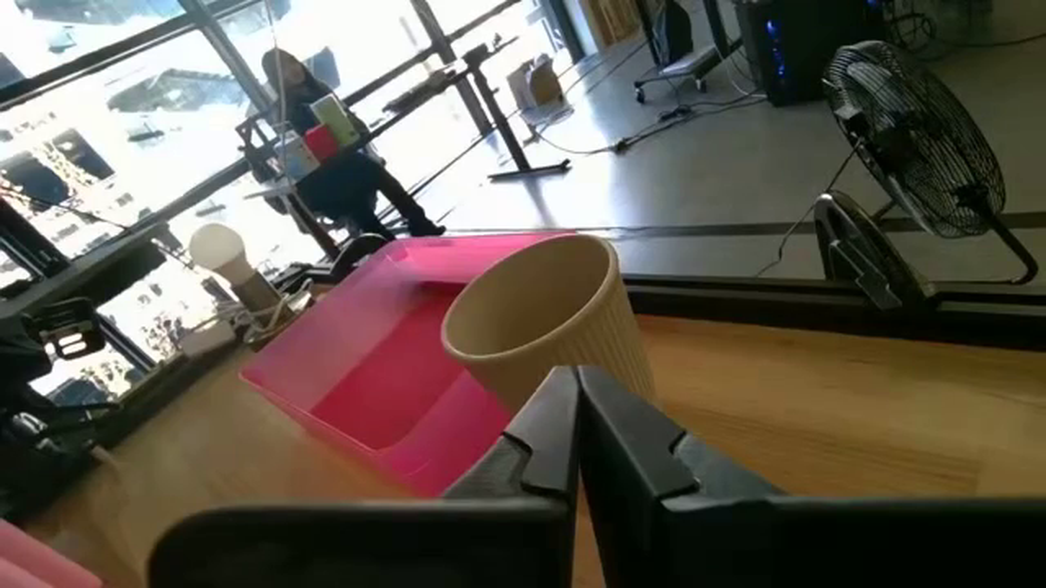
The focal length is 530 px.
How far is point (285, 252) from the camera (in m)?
3.418
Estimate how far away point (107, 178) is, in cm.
290.0
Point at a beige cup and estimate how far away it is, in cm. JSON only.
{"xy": [540, 317], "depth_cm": 26.9}
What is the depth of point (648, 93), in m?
3.692
